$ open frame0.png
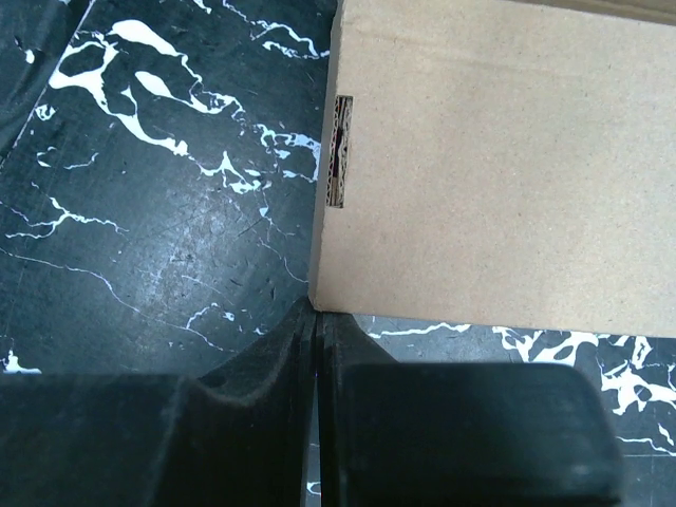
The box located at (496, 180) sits 11.6 cm from the camera.
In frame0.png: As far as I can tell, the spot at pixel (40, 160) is 16.0 cm from the camera.
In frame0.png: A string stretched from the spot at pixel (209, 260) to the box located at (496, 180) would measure 11.1 cm.
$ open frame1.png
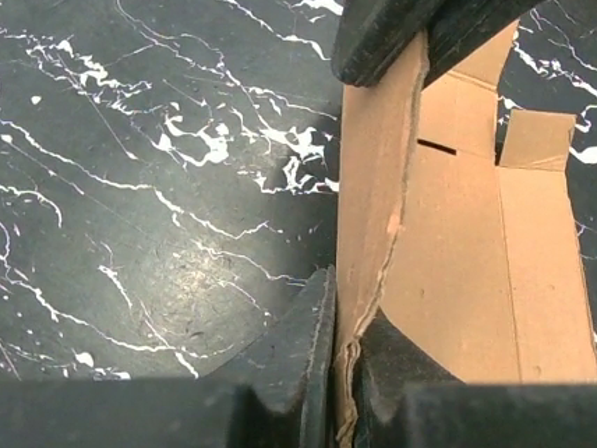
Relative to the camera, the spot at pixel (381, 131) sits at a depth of 11.8 cm.
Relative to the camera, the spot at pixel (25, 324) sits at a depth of 29.0 cm.
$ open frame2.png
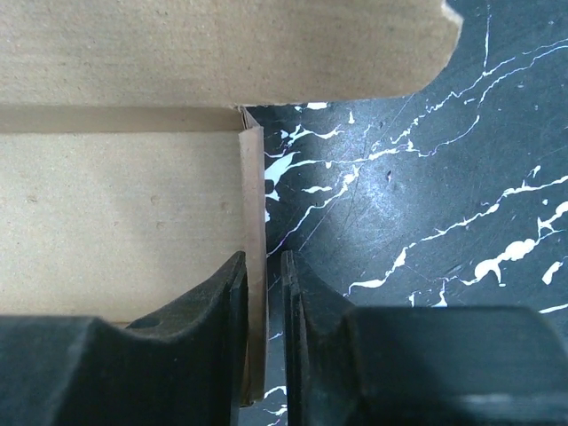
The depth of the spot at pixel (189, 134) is 14.4 cm.
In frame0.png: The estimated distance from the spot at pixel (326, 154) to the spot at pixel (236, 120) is 6.6 cm.
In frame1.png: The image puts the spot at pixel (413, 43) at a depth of 11.2 cm.
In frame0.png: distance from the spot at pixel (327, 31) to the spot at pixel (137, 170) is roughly 9.5 cm
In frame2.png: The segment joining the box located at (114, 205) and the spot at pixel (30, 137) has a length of 4.3 cm.
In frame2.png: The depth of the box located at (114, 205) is 15.1 cm.
